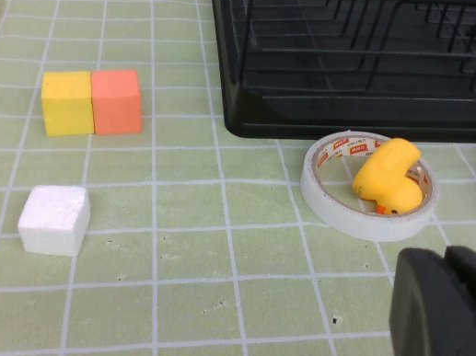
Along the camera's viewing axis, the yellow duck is 38.8 centimeters out.
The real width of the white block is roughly 4.4 centimeters.
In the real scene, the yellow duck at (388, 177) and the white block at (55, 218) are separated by 22.4 centimeters, point to point.
